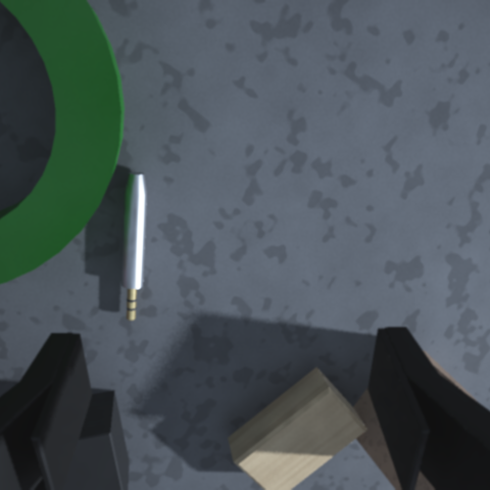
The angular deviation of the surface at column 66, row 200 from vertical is 90 degrees.
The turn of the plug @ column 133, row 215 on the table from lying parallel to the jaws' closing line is 84 degrees.
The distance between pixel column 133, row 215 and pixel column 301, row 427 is 108 mm.
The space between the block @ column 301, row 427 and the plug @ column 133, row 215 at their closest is 70 mm.
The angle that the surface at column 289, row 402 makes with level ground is 90 degrees.
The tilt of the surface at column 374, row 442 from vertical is 14 degrees.
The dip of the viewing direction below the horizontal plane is 69 degrees.
